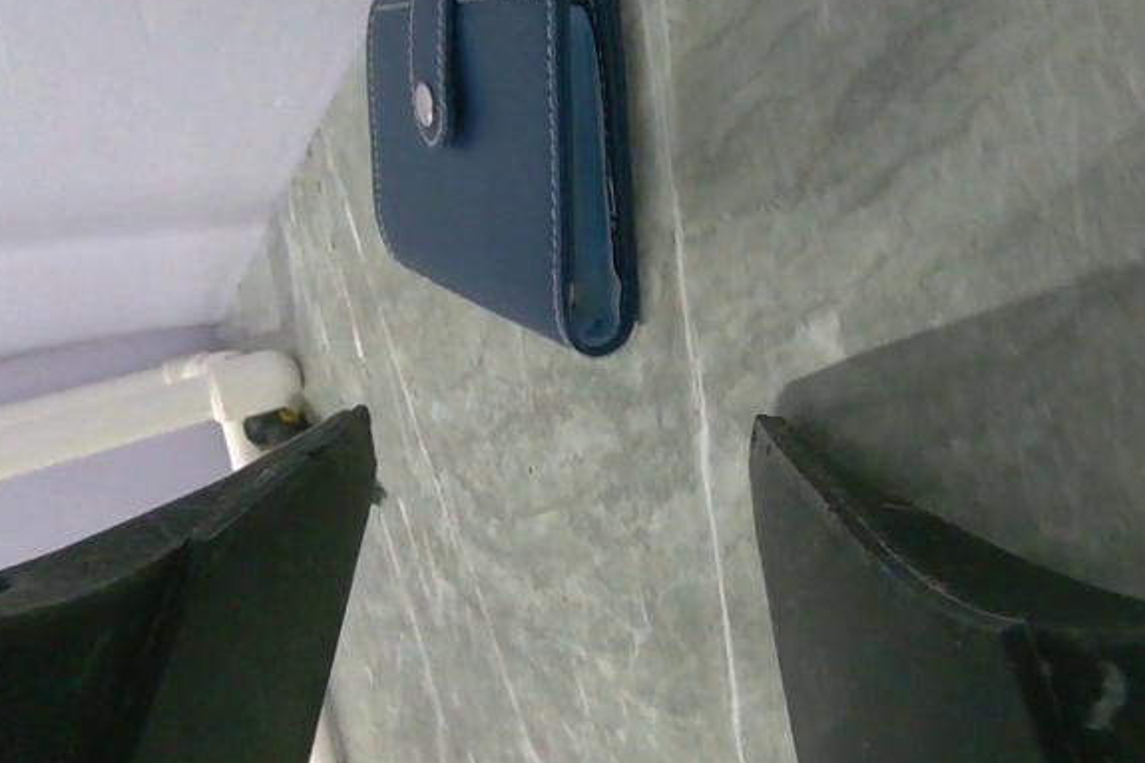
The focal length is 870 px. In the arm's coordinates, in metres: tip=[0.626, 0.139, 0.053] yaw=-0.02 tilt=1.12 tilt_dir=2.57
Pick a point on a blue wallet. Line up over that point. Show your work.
Blue wallet: at (496, 44)
Going straight down, the gripper lands at: (715, 385)
Error right in the image ≈ -0.051 m
Error up in the image ≈ 0.060 m
Image right, in the arm's axes = (cos(yaw), sin(yaw)) = (cos(-0.02), sin(-0.02)) = (1.000, -0.020)
Image up, in the arm's axes = (-sin(yaw), cos(yaw)) = (0.020, 1.000)
Move = error right × image right + error up × image up = -0.051 × (1.000, -0.020) + 0.060 × (0.020, 1.000) = (-0.050, 0.061) m
Target = tip + move = (0.626, 0.139) + (-0.050, 0.061) = (0.576, 0.200) m
Distance to move = √((-0.050)² + 0.061²) = 0.079 m
Lined up already (within 0.02 m)? 0.079 ≥ 0.02, so no
